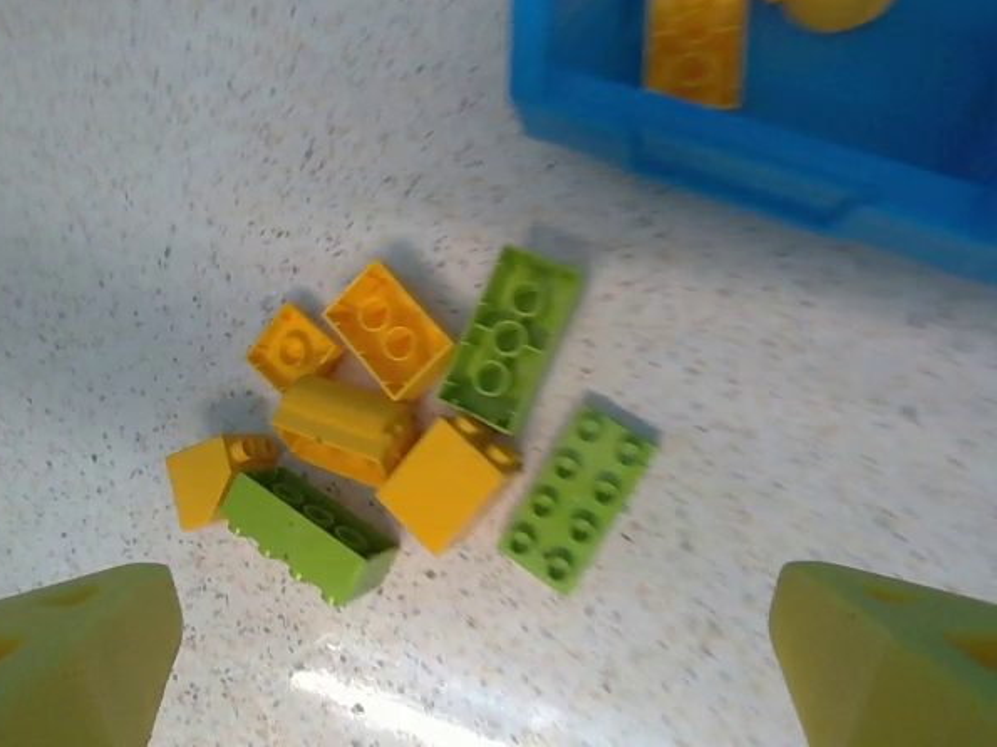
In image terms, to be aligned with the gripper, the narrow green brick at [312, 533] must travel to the right.
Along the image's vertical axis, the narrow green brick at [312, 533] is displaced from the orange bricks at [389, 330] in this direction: down.
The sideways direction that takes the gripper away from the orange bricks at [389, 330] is right.
